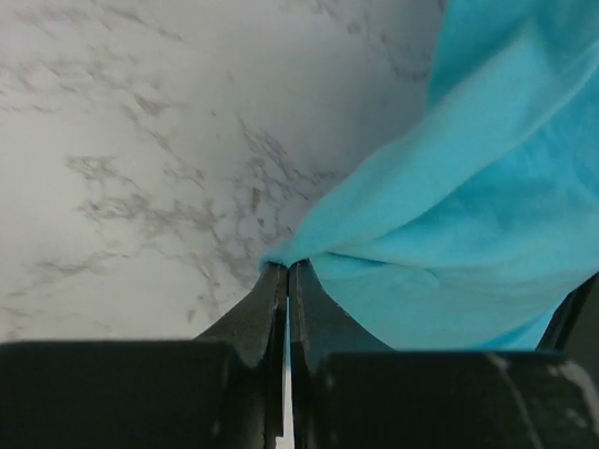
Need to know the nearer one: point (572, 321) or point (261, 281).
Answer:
point (261, 281)
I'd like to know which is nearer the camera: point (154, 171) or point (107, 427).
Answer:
point (107, 427)
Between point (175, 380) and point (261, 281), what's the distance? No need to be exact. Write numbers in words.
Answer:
nine centimetres
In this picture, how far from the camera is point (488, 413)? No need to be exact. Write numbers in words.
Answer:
three centimetres
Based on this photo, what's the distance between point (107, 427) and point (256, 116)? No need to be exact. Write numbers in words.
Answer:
forty-one centimetres
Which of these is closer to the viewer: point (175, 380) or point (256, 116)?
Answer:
point (175, 380)
